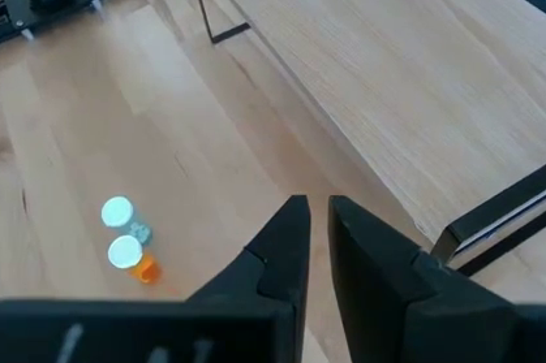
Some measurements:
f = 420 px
Going by the hand-eye camera, the hand must shift toward the white cap at (125, 253) down.
Depth-wise, along the approach, the white cap at (125, 253) lies in front of the fingers by 19.6cm.
Taken left-right from the claw, the white cap at (125, 253) is located 13.6cm to the left.
